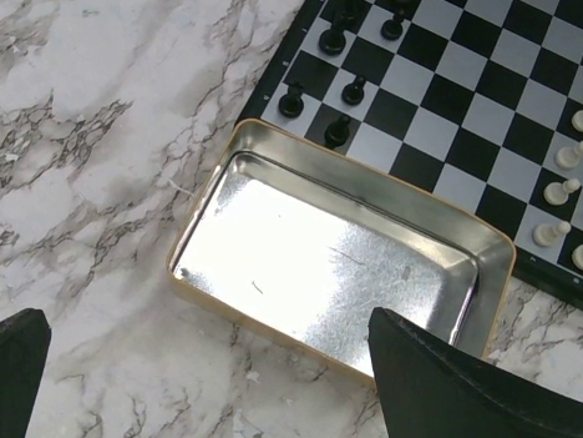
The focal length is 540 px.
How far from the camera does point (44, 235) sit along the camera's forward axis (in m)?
0.345

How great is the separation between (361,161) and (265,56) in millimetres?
112

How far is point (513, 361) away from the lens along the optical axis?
14.69 inches

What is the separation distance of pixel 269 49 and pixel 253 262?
0.168 metres

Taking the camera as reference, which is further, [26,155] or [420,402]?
[26,155]

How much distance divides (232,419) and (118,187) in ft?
0.565

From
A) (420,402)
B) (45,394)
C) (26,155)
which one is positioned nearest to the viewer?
(420,402)

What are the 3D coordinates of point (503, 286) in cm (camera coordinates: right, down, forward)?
(12.6, 4.1, 33.5)

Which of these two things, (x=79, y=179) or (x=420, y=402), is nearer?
(x=420, y=402)

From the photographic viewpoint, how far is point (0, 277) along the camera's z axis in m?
0.331

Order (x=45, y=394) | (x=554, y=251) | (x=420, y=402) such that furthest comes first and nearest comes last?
(x=554, y=251) → (x=45, y=394) → (x=420, y=402)

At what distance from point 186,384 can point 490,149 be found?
0.266 m

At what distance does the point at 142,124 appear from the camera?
38.2 centimetres

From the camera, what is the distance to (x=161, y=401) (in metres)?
0.325

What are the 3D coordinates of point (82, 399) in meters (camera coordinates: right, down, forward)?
(-0.130, 0.112, 0.317)

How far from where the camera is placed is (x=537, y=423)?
74mm

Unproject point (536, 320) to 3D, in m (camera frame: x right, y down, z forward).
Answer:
(0.166, 0.070, 0.385)

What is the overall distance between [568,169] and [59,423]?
38.5cm

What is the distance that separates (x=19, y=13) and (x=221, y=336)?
28.5 centimetres

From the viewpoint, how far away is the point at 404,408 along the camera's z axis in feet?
0.399

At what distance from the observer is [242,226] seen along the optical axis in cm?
36.7

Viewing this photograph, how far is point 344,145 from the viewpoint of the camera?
1.262 ft

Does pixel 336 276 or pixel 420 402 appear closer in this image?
pixel 420 402
